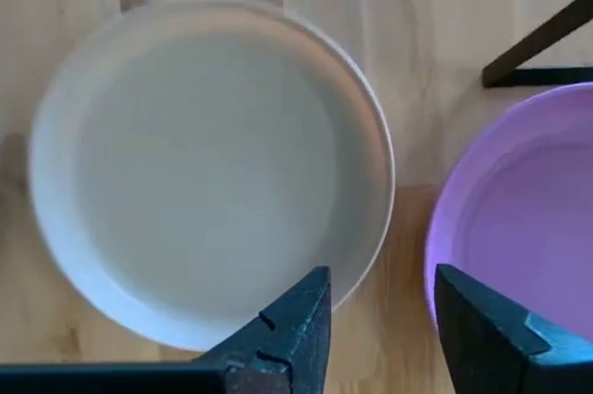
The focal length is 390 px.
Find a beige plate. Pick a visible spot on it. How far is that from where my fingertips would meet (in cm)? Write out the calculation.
Where the fingertips would meet: pixel (386, 282), depth ≈ 10.9 cm
Beige plate: pixel (209, 167), depth ≈ 22.1 cm
Forward = object depth − fingertip depth = 22.1 − 10.9 = 11.2 cm
Right of the fingertips ≈ -8.9 cm
Down from the fingertips ≈ -4.6 cm
Straight-line distance = √(forward² + right² + down²) = √(11.2² + (-8.9)² + (-4.6)²) = 15.0 cm
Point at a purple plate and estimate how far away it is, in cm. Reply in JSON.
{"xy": [580, 203], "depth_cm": 23.8}
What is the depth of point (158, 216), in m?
0.220
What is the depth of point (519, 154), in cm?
22.6
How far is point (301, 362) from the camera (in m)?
0.064
